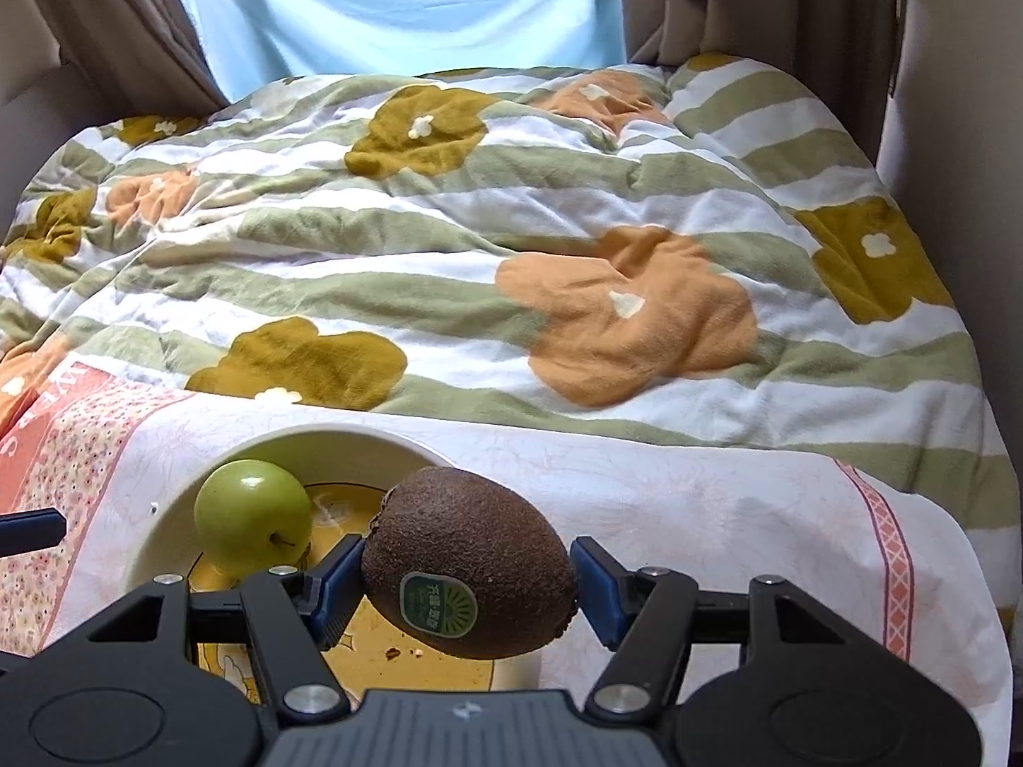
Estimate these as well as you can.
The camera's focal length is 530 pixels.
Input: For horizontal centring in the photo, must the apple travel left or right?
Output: right
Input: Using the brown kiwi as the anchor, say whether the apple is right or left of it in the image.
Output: left
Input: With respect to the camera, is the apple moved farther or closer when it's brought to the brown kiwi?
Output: closer
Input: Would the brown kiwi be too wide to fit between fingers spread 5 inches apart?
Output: no
